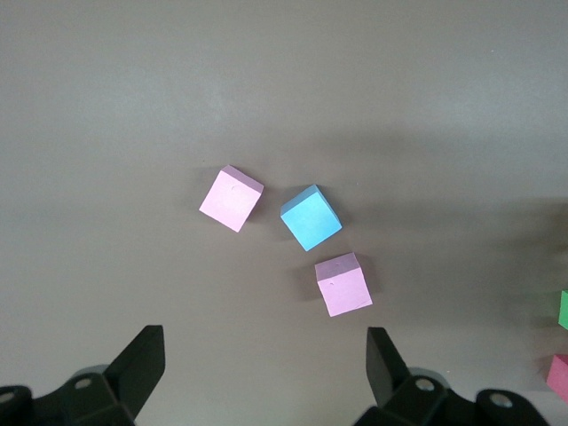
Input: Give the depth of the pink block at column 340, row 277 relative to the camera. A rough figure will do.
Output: 48 centimeters
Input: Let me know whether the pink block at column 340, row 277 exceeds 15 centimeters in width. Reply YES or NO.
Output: NO
